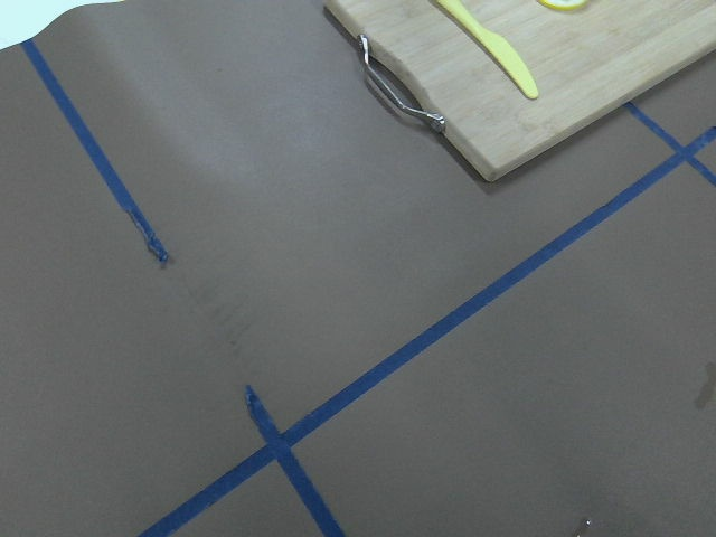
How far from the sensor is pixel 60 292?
0.34 m

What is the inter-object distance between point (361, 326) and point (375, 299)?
0.02m

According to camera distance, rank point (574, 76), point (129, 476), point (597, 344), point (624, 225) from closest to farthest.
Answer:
point (129, 476), point (597, 344), point (624, 225), point (574, 76)

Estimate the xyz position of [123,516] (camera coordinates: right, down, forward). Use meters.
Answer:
(-0.131, 0.137, 0.290)

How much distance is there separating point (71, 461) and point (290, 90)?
0.31 meters

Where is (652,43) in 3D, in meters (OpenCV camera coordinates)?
(0.267, -0.207, 0.469)

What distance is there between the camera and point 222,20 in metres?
0.46

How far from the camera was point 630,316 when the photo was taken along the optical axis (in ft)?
1.21

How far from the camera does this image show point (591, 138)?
436 millimetres

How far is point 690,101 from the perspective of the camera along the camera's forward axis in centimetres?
46.3

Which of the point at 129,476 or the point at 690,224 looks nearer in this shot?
the point at 129,476

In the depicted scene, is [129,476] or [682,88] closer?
[129,476]

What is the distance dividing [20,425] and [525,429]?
30.5cm

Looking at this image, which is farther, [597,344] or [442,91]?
[442,91]

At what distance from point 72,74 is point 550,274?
0.41 metres

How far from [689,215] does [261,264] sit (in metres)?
0.34

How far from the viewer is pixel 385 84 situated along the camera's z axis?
0.43 m

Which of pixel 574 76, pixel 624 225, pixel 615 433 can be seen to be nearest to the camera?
pixel 615 433

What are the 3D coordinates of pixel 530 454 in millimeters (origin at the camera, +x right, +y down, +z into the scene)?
(107, 113, 322)

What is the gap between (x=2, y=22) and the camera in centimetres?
43.6

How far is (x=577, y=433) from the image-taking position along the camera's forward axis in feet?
1.08

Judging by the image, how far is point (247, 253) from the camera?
1.196 feet

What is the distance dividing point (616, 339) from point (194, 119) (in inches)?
13.94
